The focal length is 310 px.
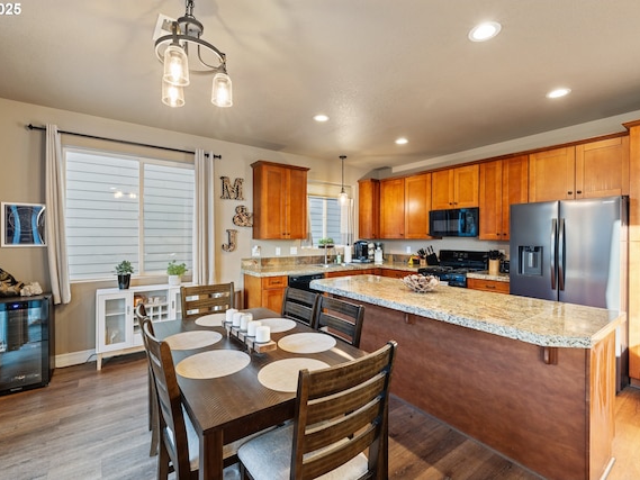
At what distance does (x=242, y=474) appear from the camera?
1474mm

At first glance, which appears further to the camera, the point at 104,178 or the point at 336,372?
the point at 104,178

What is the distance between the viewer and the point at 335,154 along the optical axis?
16.1 ft

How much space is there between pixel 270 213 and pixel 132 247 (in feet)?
5.68

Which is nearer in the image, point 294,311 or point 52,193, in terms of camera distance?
point 294,311

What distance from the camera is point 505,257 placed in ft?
13.5

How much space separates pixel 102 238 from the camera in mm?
3610

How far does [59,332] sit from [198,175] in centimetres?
223

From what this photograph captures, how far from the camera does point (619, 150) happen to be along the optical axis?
2.90 meters

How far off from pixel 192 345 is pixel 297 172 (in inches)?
131

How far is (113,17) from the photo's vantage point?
6.15ft

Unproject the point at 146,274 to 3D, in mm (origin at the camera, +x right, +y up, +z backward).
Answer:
(-2091, -422, -3832)

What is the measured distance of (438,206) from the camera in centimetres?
460

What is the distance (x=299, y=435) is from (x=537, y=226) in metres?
3.25

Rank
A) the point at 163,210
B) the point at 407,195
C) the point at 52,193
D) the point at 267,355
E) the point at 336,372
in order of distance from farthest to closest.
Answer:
the point at 407,195
the point at 163,210
the point at 52,193
the point at 267,355
the point at 336,372

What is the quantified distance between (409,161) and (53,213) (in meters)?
4.85

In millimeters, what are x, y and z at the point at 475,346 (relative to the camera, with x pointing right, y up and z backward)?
(975, -668, -1911)

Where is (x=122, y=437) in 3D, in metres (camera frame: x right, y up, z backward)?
(-1.34, -1.34, -2.15)

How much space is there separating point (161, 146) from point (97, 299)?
1876mm

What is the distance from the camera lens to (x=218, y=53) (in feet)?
5.35

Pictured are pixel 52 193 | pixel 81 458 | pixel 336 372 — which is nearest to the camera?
pixel 336 372

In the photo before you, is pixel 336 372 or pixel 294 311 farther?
pixel 294 311

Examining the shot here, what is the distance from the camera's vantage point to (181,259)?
13.4ft
